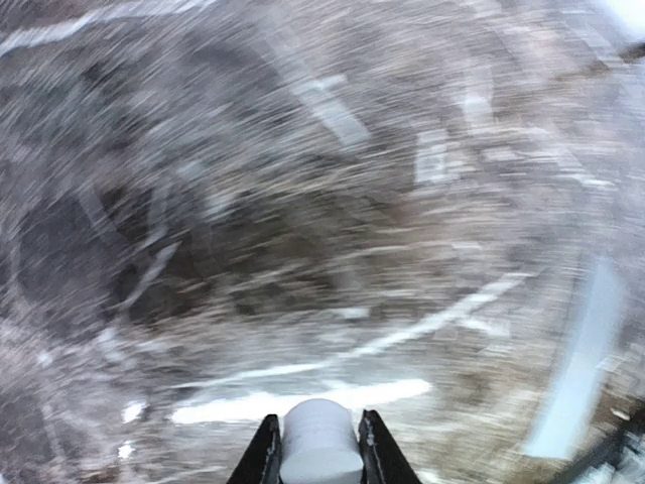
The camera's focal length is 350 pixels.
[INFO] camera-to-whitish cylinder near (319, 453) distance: 7.7 centimetres
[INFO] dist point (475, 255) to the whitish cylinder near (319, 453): 19.6 centimetres
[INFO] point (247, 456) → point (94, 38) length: 22.7 centimetres
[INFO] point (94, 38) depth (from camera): 15.5 centimetres
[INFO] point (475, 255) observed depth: 23.0 centimetres
